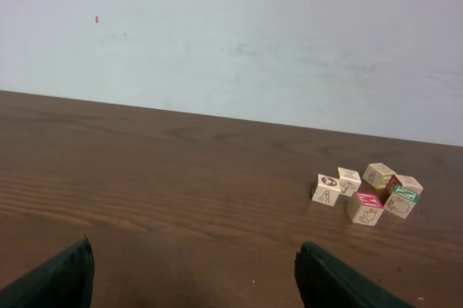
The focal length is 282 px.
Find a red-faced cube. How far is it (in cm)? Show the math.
Position in the image: (366, 208)
Edges: (361, 225), (368, 193)
Apparent span = √((368 - 361)² + (225 - 193)²) = 33 px
Actual span ≈ 4.2 cm
Distance from the camera = focal length · actual span / apparent span = 282 · 4.2 / 33 = 35.9 cm
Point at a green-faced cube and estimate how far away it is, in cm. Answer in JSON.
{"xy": [401, 201], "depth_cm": 38.5}
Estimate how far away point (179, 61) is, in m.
0.564
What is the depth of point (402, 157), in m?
0.547
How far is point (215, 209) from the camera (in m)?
0.360
